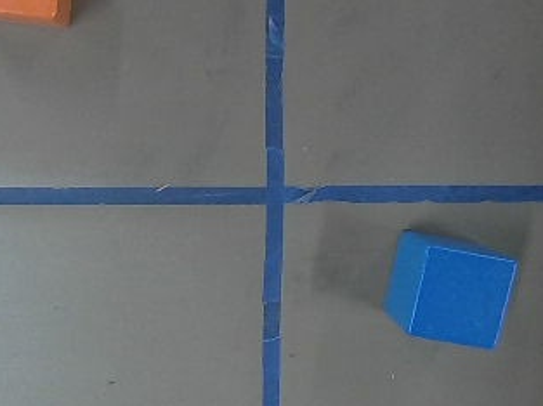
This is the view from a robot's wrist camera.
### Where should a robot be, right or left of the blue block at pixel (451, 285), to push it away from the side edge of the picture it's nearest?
Right

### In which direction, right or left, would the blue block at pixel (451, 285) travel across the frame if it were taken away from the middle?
Right

